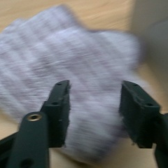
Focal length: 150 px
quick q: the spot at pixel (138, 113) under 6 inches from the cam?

Yes.

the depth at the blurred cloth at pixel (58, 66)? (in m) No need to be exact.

0.17 metres.

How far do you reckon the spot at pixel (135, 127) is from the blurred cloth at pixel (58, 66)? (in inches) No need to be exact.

4 inches.

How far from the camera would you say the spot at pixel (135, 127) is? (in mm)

81 millimetres.

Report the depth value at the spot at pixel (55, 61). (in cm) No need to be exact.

17 centimetres.

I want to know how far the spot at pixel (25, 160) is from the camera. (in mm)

48 millimetres.

